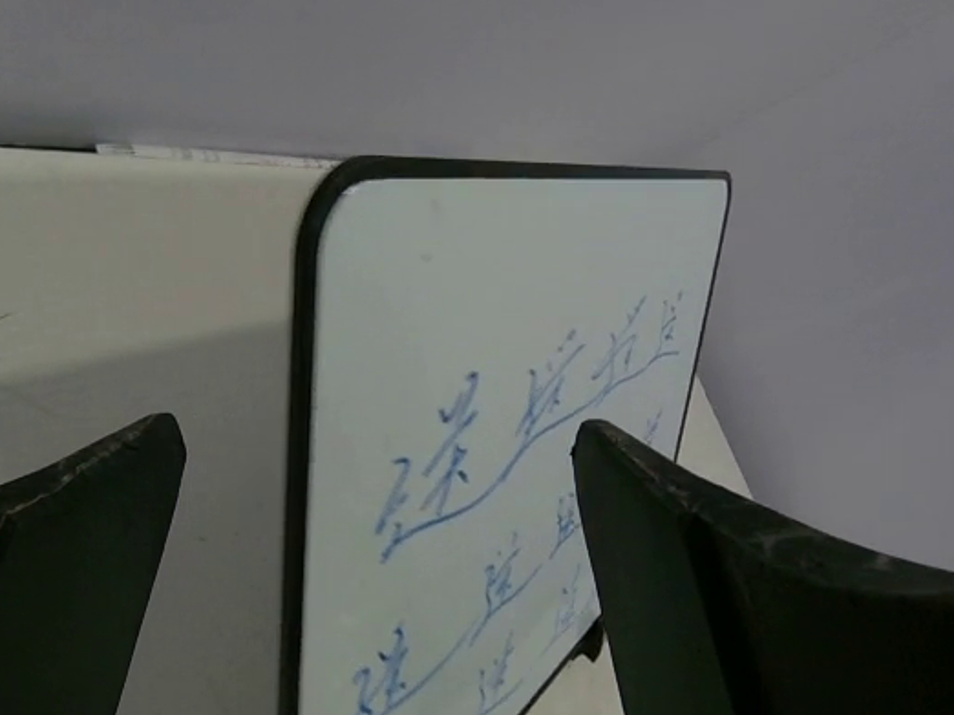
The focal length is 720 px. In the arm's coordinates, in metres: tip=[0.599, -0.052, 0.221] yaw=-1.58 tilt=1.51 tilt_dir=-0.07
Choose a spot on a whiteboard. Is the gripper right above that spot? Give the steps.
Whiteboard: pixel (488, 308)
Where the gripper would land: (24, 607)
Error right in the picture ≈ 0.073 m
Error up in the picture ≈ 0.087 m
Picture right, in the arm's axes = (cos(yaw), sin(yaw)) = (cos(-1.58), sin(-1.58)) = (-0.009, -1.000)
Picture up, in the arm's axes = (-sin(yaw), cos(yaw)) = (1.000, -0.009)
Move = error right · picture right + error up · picture up = 0.073 · (-0.009, -1.000) + 0.087 · (1.000, -0.009) = (0.086, -0.074) m
New position = tip + move = (0.599, -0.052) + (0.086, -0.074) = (0.685, -0.126) m
Distance to move = √(0.086² + (-0.074)²) = 0.113 m
Lined up (within 0.02 m)? 0.113 ≥ 0.02, so no
